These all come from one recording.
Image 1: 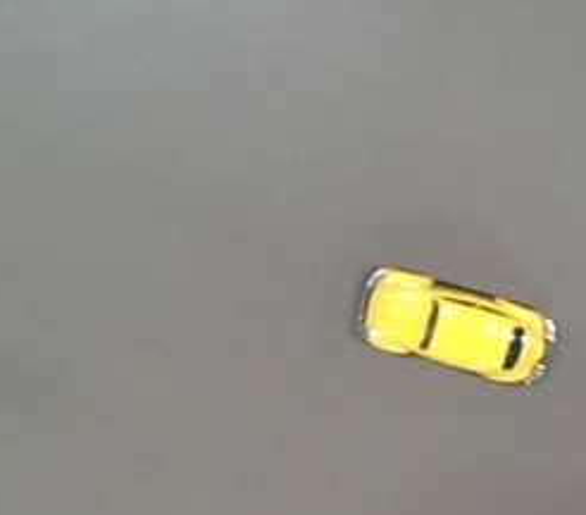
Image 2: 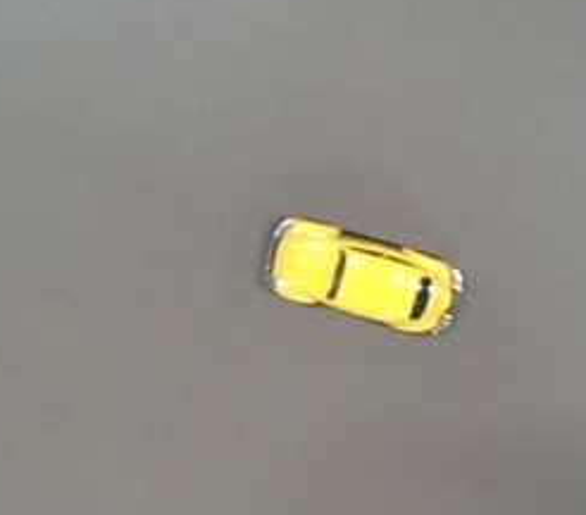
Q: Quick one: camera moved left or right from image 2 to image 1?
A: left
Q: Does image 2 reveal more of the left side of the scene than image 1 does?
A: no
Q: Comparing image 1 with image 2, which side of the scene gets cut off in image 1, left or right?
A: right
